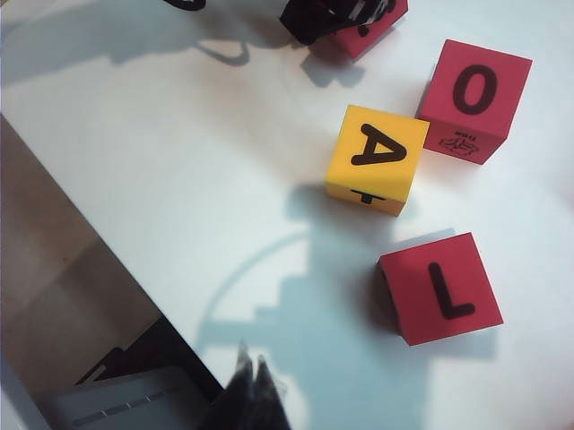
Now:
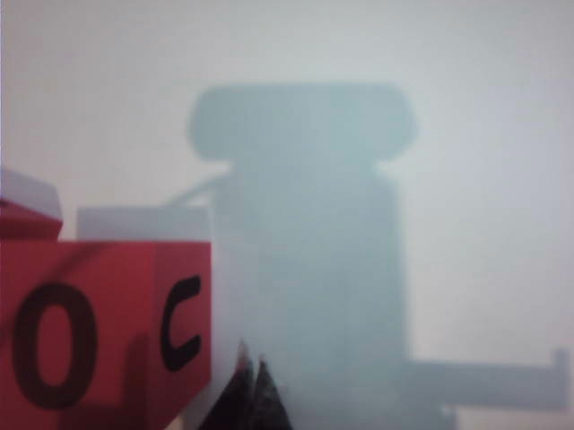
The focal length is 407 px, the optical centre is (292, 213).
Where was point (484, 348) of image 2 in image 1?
out of view
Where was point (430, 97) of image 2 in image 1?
out of view
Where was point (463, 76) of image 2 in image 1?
out of view
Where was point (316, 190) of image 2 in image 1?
[543, 16]
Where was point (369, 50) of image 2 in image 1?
out of view
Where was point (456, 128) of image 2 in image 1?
out of view
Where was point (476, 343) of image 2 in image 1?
out of view
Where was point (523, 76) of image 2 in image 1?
out of view
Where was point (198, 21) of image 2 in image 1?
out of view
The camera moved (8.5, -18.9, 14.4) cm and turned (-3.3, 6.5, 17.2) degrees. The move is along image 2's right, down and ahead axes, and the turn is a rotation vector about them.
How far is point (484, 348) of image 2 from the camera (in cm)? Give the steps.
Same point in image 1: out of view, so can't triangulate
Depth by eye ≈ 14.0 cm
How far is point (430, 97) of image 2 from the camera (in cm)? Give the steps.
Same point in image 1: out of view, so can't triangulate
Depth by eye ≈ 15.1 cm
